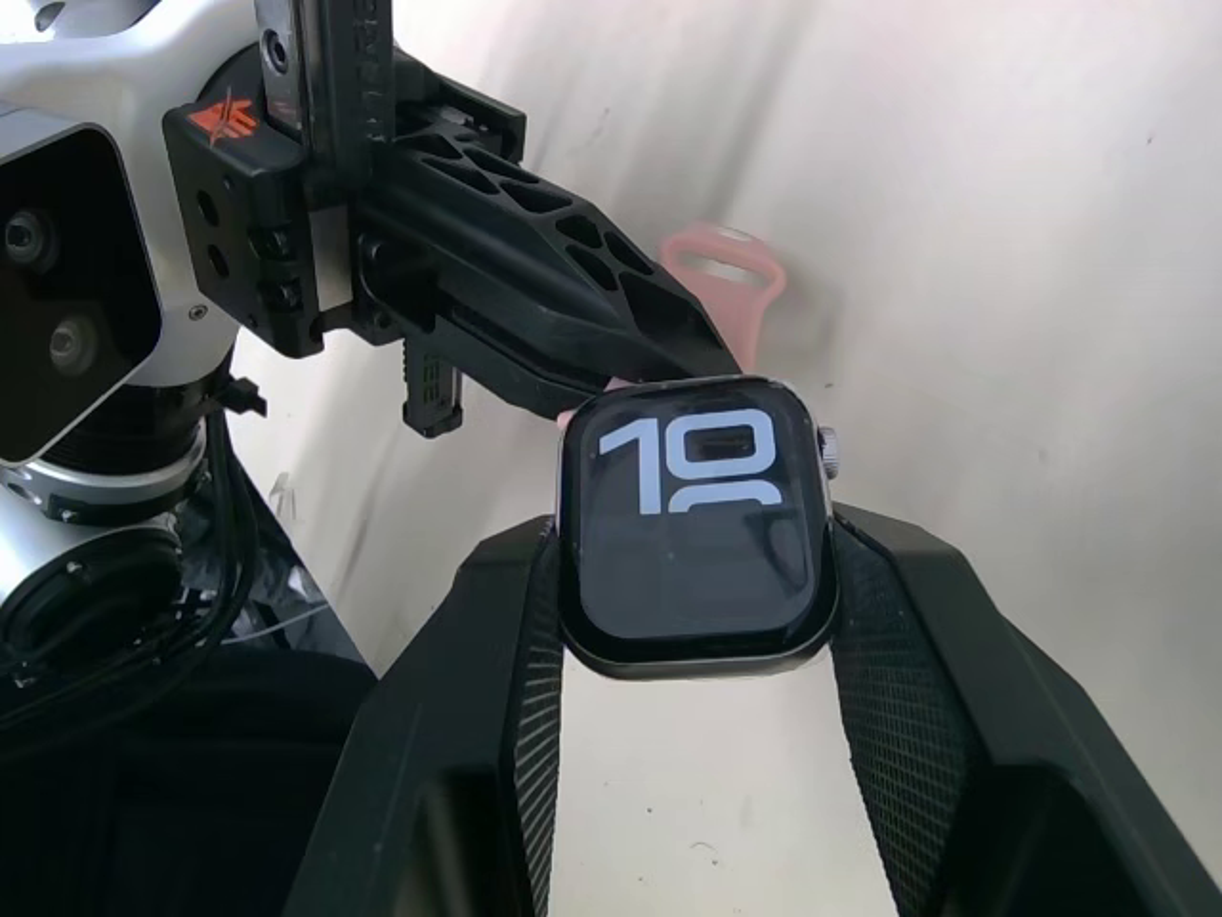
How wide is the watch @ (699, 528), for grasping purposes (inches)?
1.3 in wide.
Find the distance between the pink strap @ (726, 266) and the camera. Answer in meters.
Somewhere near 0.195 m.
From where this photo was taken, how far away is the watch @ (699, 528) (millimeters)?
I'd estimate 90 mm.
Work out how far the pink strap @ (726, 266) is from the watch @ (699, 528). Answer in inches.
Somewhere around 4.8 in.
